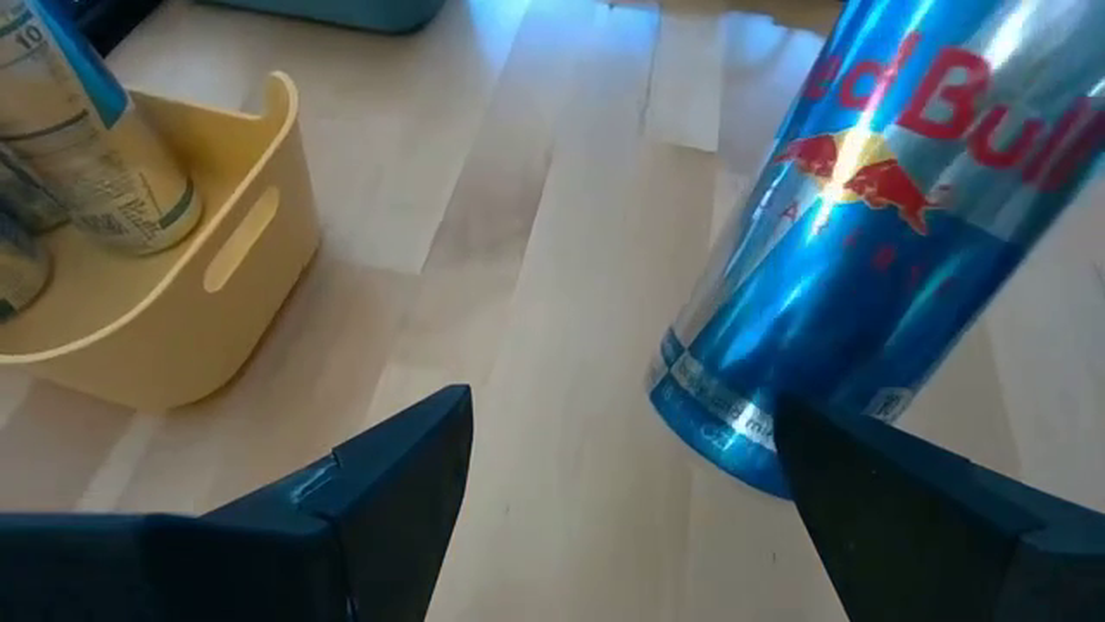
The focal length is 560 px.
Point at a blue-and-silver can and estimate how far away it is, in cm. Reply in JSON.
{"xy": [864, 242], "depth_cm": 9.5}
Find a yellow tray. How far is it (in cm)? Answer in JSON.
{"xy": [190, 296], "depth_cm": 19.2}
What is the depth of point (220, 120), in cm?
25.7
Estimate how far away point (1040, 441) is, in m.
0.249
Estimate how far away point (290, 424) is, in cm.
23.5
